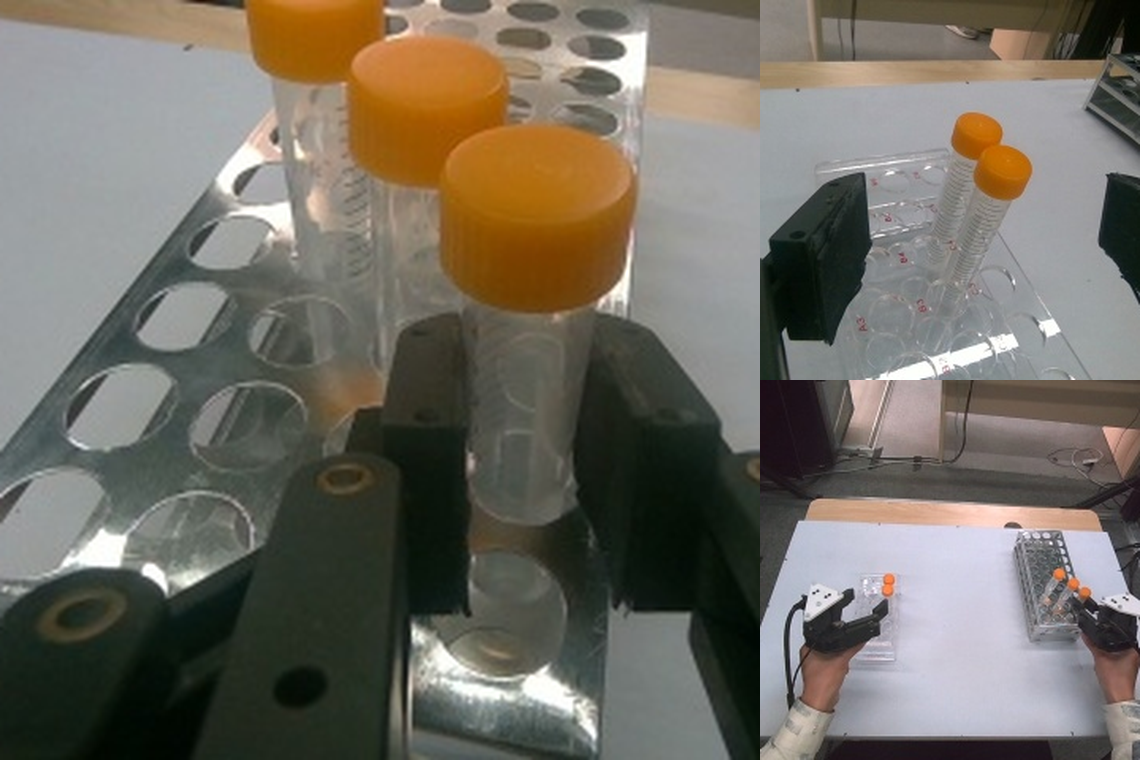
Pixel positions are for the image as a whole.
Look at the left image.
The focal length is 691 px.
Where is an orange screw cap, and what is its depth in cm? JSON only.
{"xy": [529, 301], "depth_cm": 6.6}
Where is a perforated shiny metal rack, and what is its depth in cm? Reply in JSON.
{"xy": [122, 460], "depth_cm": 11.2}
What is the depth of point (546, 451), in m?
0.09
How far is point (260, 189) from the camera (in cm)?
16.4
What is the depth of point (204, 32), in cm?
42.3
